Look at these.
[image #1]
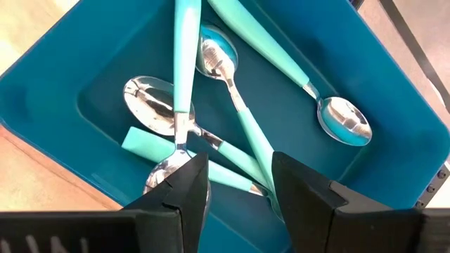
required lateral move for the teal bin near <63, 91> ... Left.
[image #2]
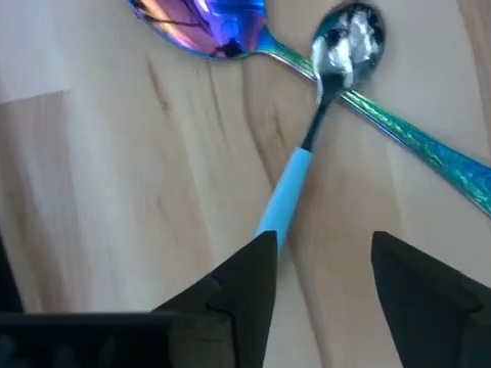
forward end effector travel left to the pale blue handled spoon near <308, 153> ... 41 millimeters.
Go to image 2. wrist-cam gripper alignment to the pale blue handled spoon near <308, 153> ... 5 millimeters left / 21 millimeters up.
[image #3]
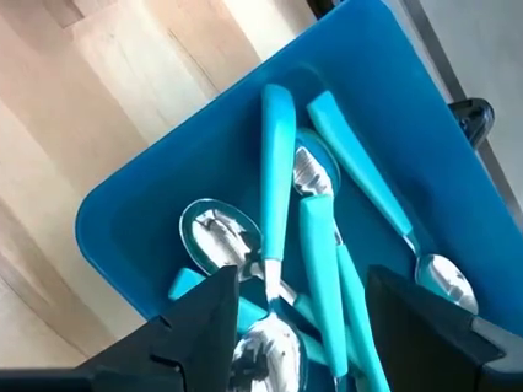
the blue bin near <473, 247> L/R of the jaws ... Right.
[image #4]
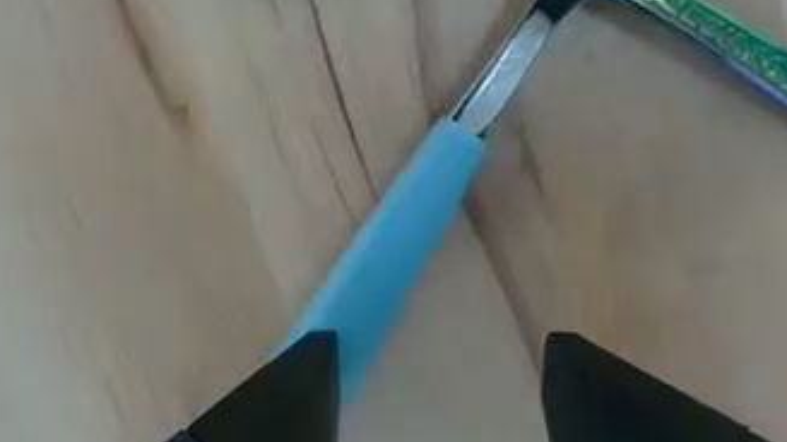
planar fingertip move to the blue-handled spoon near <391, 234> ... 7 millimeters left / 16 millimeters up.
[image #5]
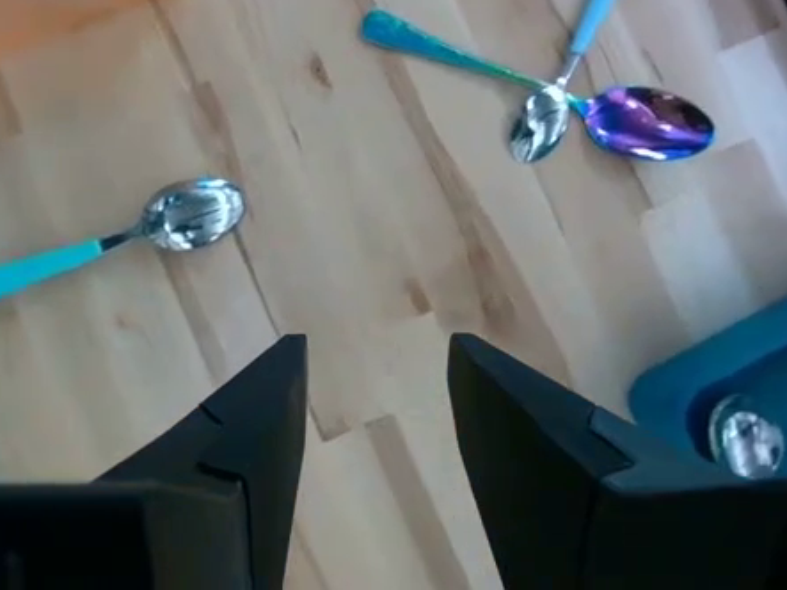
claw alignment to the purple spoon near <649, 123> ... 163 millimeters right / 18 millimeters up.
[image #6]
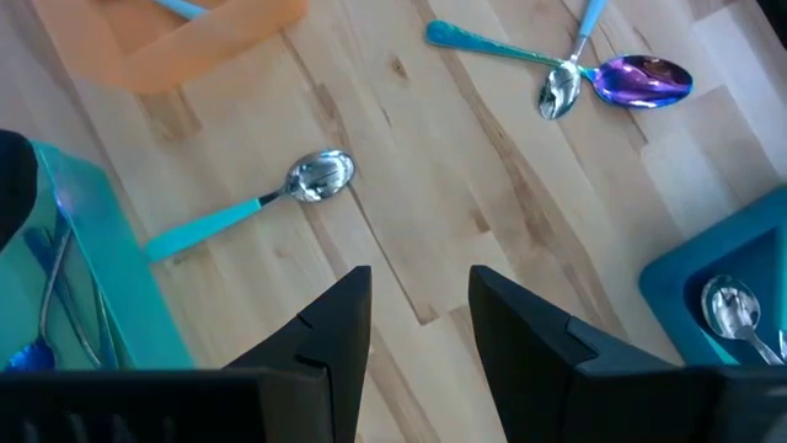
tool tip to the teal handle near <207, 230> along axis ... 214 millimeters.
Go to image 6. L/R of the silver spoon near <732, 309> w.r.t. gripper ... Right.
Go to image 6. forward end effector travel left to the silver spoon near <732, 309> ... 156 millimeters.
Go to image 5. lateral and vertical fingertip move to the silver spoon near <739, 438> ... 207 millimeters right / 140 millimeters down.
